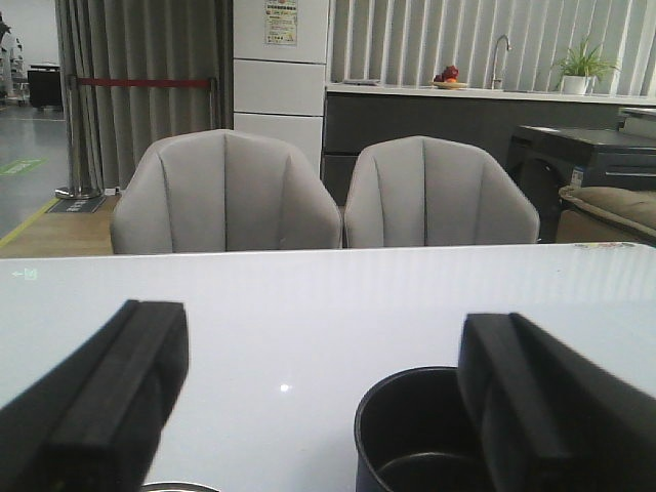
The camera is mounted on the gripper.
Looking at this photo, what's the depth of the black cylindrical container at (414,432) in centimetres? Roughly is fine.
It's about 44 cm away.
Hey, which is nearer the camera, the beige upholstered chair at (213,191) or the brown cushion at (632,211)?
The beige upholstered chair, by the look of it.
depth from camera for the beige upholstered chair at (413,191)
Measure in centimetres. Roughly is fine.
Around 127 cm.
